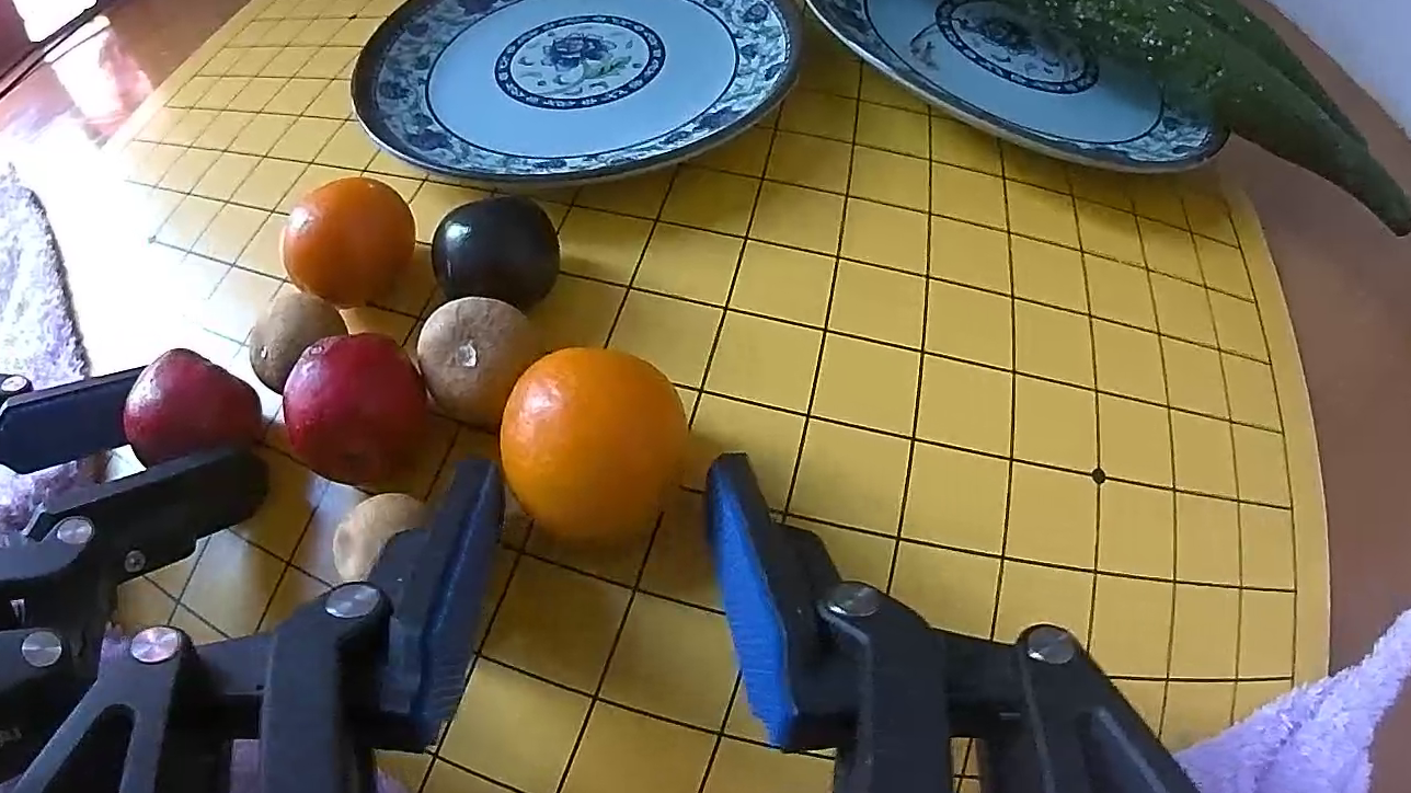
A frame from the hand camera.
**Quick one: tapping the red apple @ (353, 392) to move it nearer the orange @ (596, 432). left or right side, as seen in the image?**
left

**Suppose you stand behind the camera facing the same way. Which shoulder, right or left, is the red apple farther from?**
right

